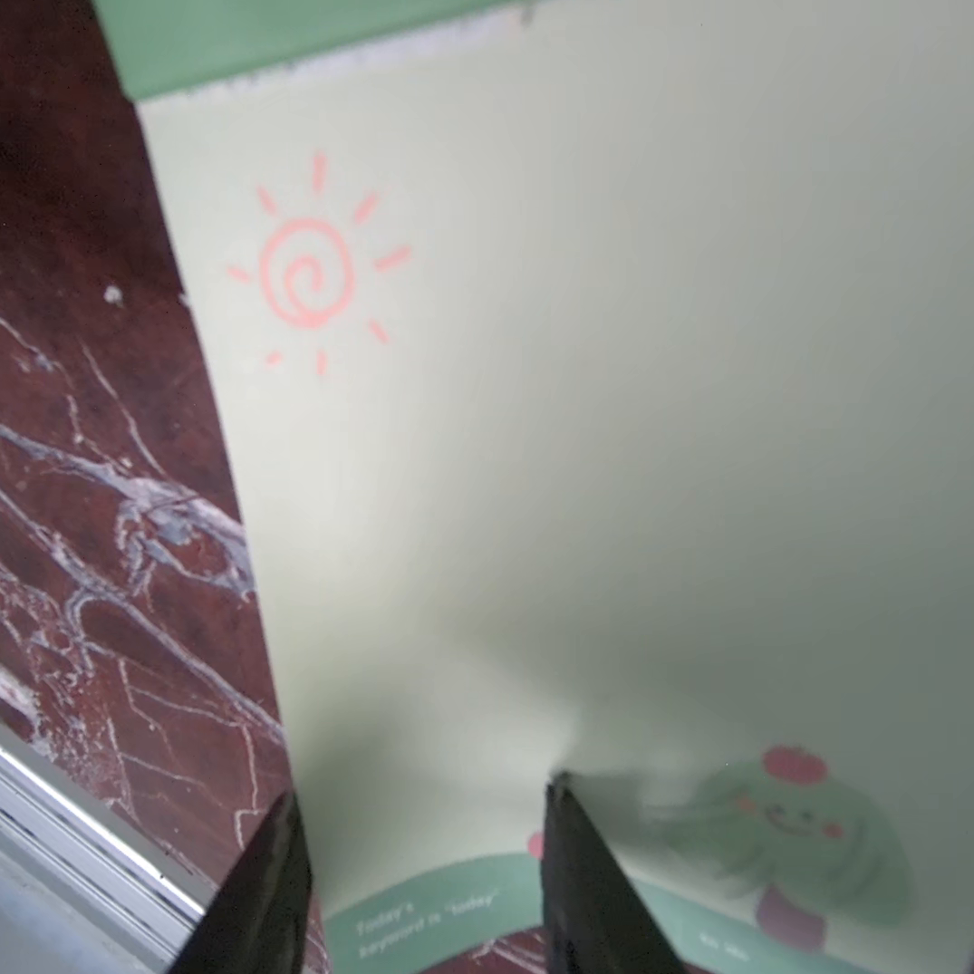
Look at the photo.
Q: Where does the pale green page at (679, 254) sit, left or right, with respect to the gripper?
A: right
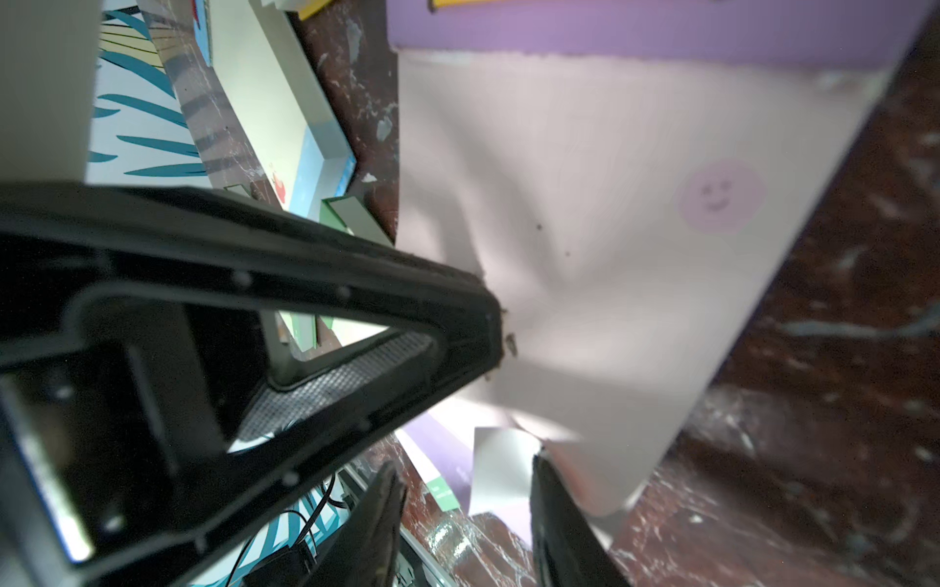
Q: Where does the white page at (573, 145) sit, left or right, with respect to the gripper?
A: right
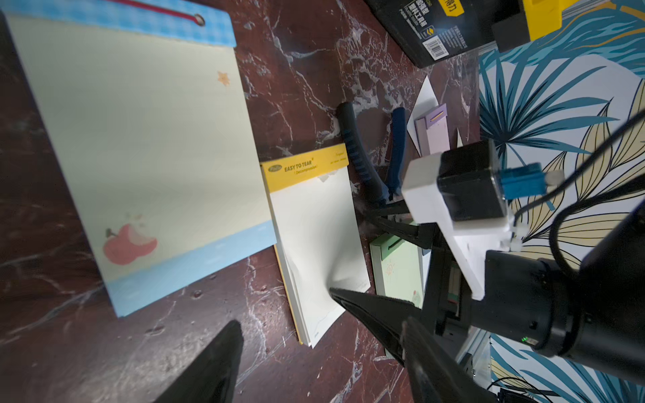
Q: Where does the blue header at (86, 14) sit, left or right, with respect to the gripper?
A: left
